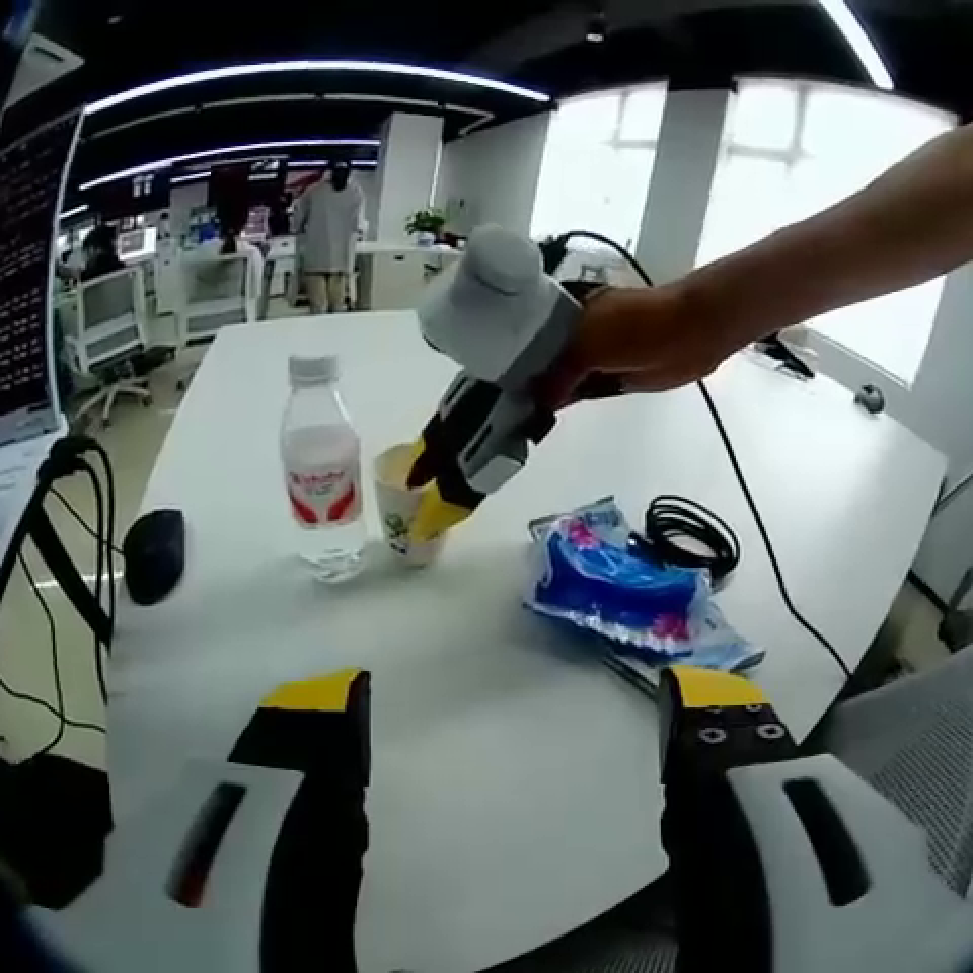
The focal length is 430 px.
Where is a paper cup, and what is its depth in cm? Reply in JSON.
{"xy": [396, 501], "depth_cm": 29.6}
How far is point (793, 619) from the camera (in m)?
0.341
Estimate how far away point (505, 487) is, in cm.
45.4
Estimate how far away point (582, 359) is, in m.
0.226
